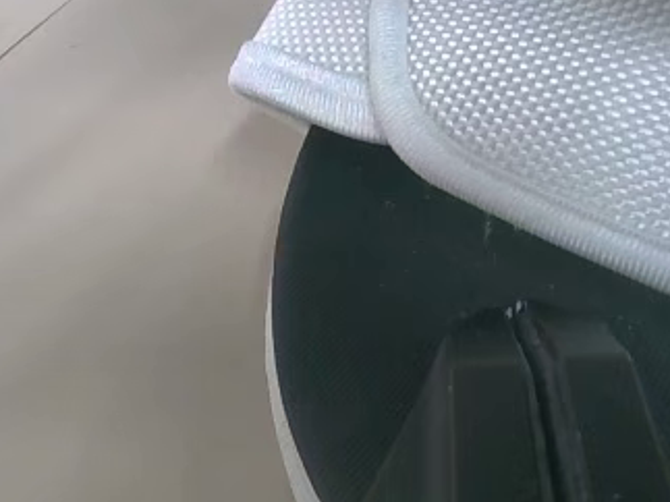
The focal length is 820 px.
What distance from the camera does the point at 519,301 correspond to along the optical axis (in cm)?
9.1

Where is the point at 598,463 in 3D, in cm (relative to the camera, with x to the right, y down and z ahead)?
(2.0, 1.6, 5.8)

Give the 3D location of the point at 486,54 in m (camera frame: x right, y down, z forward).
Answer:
(0.018, -0.023, 0.097)

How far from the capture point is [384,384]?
9.7 centimetres

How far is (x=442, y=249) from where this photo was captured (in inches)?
4.04

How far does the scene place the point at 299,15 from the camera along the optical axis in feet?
0.388

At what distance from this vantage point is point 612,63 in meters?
0.091

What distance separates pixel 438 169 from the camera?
0.325ft

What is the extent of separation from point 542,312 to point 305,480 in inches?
1.45

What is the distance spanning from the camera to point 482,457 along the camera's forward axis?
0.059 meters

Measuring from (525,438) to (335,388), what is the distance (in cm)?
4.1

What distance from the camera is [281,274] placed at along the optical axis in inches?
4.36

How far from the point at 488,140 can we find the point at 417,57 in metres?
0.016

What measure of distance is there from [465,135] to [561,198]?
0.014m

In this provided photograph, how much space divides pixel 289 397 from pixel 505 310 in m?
0.030

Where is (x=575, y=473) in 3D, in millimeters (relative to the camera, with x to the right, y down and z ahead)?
(18, 16, 57)

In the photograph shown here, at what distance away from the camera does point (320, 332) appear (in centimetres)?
10.3
